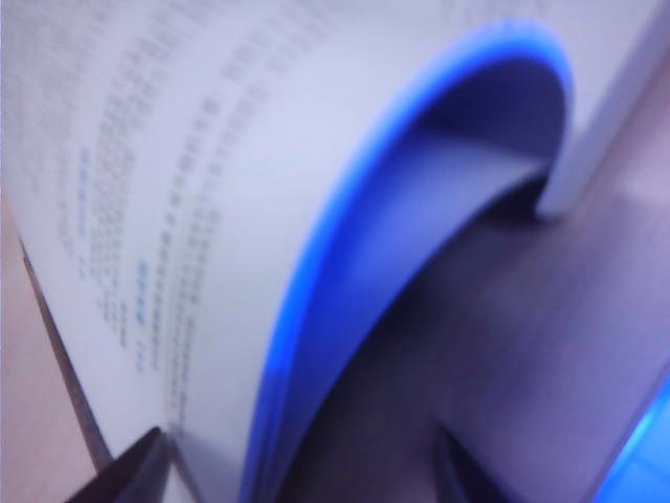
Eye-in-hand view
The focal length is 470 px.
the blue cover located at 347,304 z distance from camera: 7.7 centimeters.
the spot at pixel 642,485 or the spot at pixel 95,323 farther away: The spot at pixel 95,323.
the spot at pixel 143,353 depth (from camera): 9.9 centimeters.
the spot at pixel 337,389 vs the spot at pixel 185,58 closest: The spot at pixel 185,58.
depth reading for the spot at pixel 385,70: 6.5 centimeters.
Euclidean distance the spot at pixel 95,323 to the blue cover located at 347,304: 7.7 centimeters.
